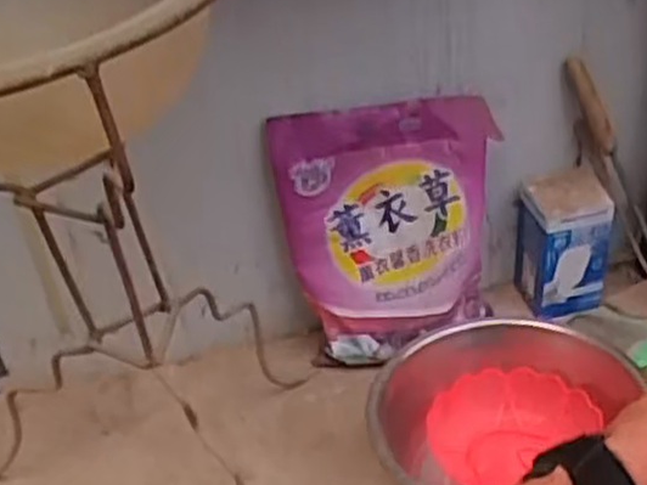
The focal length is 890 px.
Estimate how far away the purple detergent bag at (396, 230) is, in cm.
111.2
